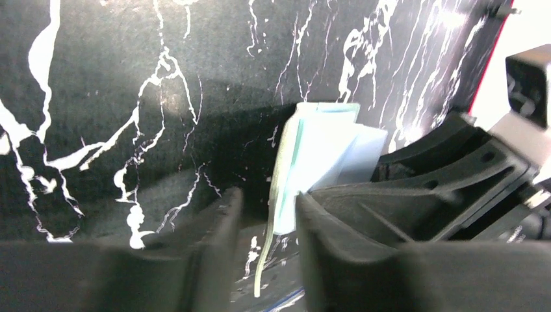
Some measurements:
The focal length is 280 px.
Which one is less deep in the scene, the spot at pixel x=422, y=195 or the spot at pixel x=99, y=107?
Answer:
spot at pixel x=99, y=107
what is distance of the spot at pixel x=281, y=52 to the camera
I need it in inches. Digits only.
Answer:
6.9
How far into the scene is the spot at pixel x=148, y=82, counting from the camera (inches)? Digits only.
Answer:
5.1
Let me know the depth of the spot at pixel x=110, y=50. I need it in inches. Digits only.
Answer:
4.5
Determine whether the spot at pixel x=375, y=158 or the spot at pixel x=412, y=32 is closer to the camera.
Answer:
spot at pixel x=375, y=158
